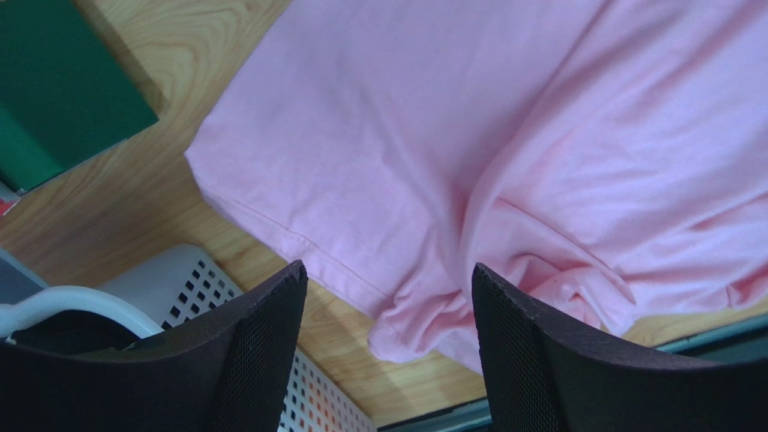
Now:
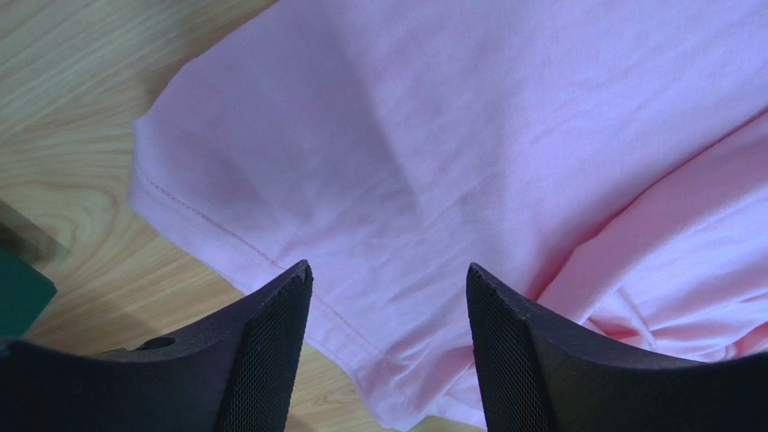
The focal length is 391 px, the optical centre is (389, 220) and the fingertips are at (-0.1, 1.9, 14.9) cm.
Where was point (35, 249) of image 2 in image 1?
[151, 102]
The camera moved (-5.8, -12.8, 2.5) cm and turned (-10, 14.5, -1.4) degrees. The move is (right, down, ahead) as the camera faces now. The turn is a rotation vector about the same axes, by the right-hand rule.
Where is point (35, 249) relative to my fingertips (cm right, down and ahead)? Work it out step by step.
Same point in image 1: (151, 102)
Lens distortion: small
Corrected for the turn = (151, 102) rotated by (10, -14.5, 1.4) degrees = (-40, -27)
Disparity in y = -27 − 249 = -276 px
Pixels from centre = -27 − 220 = -247 px
Depth = (focal length × move down − pixels from centre × move ahead) ÷ disparity = (391 × (-12.8) − (-247) × 2.5) ÷ (-276) = (-5004.8 − (-617.5)) ÷ (-276) = -4387.3 ÷ (-276) = 15.9 cm
Right of the camera ≈ -14.6 cm
Down from the camera ≈ 1.2 cm
Offset = (right, down, depth) − fingertips = (-14.6, 1.2, 15.9) − (-0.1, 1.9, 14.9) = (-14.5, -0.7, 1.0) cm
Would closing now pinch that exact spot? no
